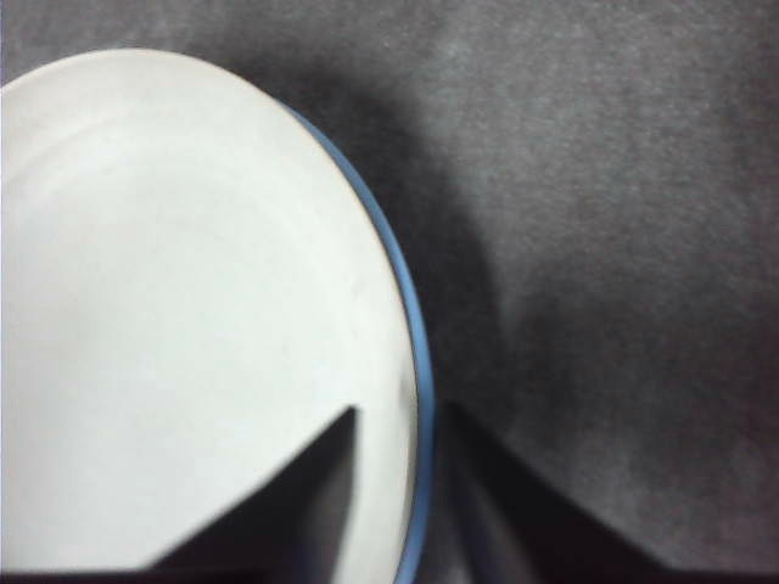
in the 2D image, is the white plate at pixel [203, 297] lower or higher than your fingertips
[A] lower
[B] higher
B

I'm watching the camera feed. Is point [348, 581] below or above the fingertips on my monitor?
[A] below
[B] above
A

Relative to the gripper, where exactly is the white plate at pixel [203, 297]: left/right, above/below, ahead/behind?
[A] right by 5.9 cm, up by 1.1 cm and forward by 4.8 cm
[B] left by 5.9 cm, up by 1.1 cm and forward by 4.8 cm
B

